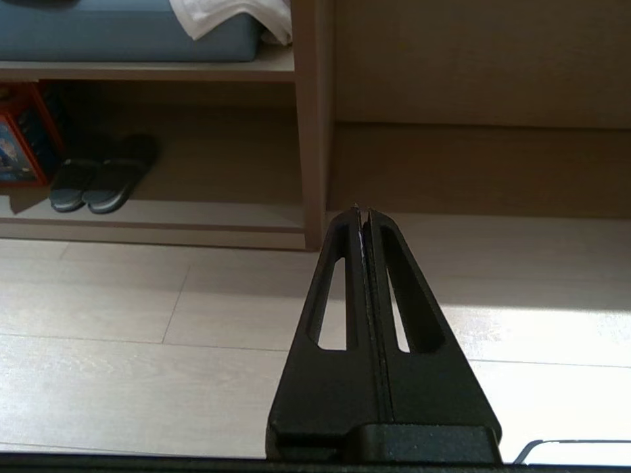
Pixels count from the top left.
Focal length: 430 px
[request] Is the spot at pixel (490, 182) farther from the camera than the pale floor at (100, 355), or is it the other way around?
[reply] spot at pixel (490, 182)
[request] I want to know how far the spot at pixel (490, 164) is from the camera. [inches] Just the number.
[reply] 45.7
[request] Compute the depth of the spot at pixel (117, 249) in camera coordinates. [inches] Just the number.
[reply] 39.5
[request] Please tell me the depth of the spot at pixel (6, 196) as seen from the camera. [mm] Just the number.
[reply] 1028
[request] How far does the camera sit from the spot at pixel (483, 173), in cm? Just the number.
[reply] 113.7
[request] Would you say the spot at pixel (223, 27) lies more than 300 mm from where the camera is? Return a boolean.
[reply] True
